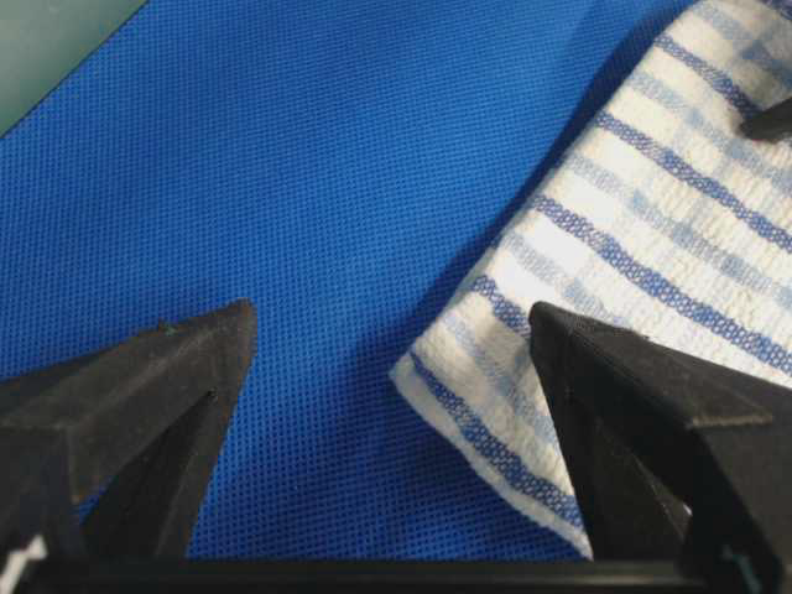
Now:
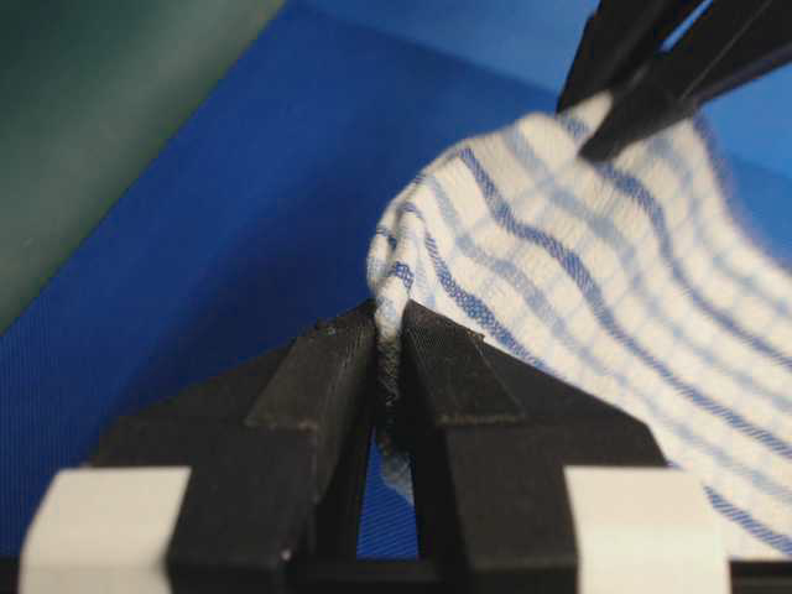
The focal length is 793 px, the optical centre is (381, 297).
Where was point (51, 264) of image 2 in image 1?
[79, 40]
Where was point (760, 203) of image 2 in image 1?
out of view
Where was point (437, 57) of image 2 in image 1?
out of view
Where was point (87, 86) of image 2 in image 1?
out of view
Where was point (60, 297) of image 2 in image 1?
[87, 84]
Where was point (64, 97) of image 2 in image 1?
out of view
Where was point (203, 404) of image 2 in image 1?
on the gripper
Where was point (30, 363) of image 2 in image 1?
[40, 166]
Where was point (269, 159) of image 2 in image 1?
out of view
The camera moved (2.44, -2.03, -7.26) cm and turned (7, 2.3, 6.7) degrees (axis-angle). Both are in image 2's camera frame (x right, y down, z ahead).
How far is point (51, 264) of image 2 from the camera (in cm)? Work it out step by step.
Same point in image 1: (79, 40)
Lens distortion: small
Corrected for the turn = (79, 40) rotated by (-7, -2.3, -6.7) degrees = (29, 178)
Parallax in y = 178 - 264 = -86 px
Pixels from centre = 178 - 297 = -119 px
Depth = (focal length * move down - pixels from centre * move ahead) / parallax = (793 * (-2.03) - (-119) * (-7.26)) / (-86) = (-1609.79 - 863.94) / (-86) = -2473.73 / (-86) = 28.8 cm
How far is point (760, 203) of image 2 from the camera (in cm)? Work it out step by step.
Same point in image 1: out of view, so can't triangulate
Depth ≈ 28.0 cm
